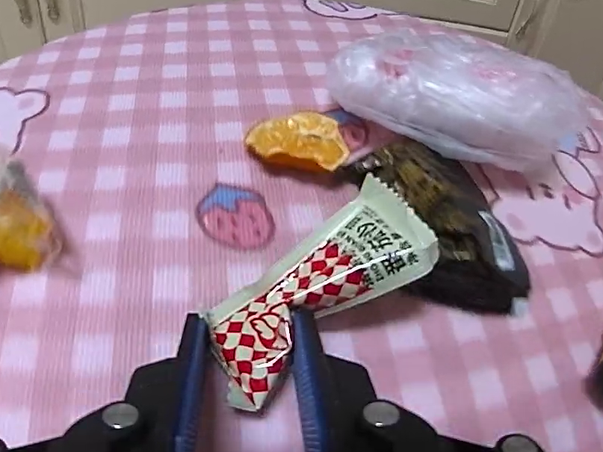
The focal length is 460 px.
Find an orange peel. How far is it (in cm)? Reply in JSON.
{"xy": [300, 143], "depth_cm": 17.4}
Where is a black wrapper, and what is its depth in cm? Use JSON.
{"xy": [442, 218], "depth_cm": 14.5}
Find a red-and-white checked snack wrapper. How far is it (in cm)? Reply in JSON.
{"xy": [341, 262], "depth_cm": 12.3}
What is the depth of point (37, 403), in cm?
11.5
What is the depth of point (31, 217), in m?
0.135
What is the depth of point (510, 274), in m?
0.136
